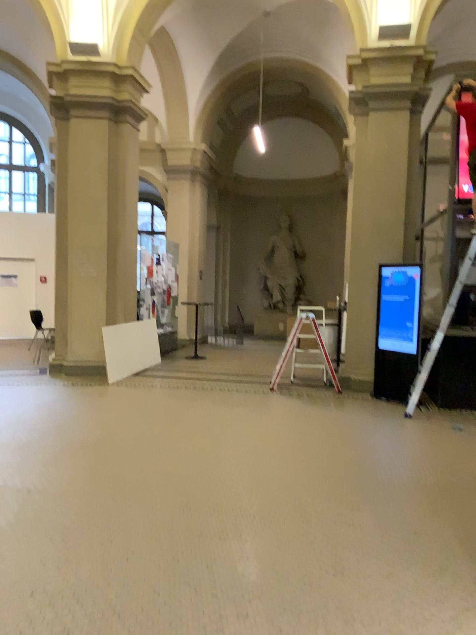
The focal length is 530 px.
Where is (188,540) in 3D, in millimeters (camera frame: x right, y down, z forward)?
(-290, 1291, 3025)

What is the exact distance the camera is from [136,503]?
3.50 m

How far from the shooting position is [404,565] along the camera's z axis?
2.83m

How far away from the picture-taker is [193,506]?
3.49 meters

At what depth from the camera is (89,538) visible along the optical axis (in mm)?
3018

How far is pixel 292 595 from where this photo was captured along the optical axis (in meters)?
2.54

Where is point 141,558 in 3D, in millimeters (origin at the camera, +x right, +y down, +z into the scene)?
(-523, 1297, 2820)

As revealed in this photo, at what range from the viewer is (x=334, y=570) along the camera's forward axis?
2758 millimetres

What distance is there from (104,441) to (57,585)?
2207 millimetres

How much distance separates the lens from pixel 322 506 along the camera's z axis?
3.56 m

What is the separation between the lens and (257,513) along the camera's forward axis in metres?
3.41

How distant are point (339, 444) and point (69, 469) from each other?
2.41 m

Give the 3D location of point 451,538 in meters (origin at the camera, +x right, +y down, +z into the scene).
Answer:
(1.27, 1.33, 3.16)

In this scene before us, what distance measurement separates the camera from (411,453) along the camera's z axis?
4.69 m
